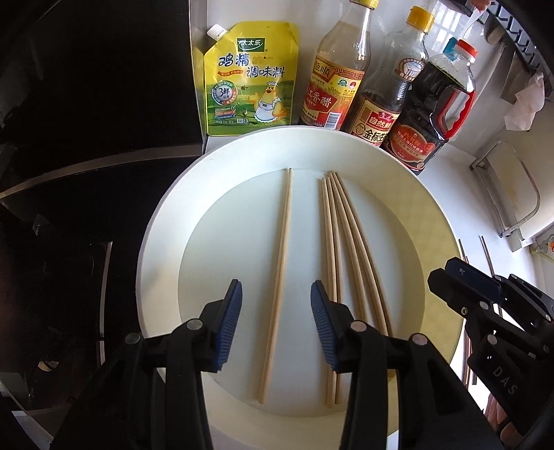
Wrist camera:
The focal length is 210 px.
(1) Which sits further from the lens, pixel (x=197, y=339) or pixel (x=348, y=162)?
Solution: pixel (x=348, y=162)
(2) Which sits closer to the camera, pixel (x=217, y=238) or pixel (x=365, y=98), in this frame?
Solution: pixel (x=217, y=238)
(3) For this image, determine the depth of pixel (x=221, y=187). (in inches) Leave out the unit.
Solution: 8.0
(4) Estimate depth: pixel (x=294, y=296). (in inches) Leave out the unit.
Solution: 7.1
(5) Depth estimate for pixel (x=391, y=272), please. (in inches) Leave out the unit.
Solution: 8.0
